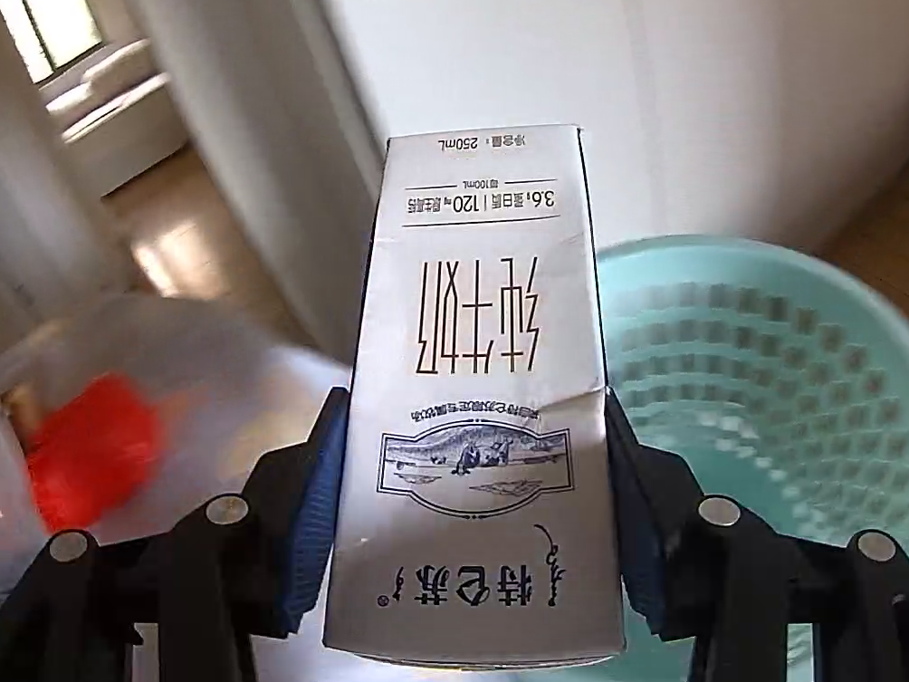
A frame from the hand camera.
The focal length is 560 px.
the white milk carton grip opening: 4.9 cm
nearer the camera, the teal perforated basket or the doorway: The teal perforated basket
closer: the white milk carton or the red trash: The white milk carton
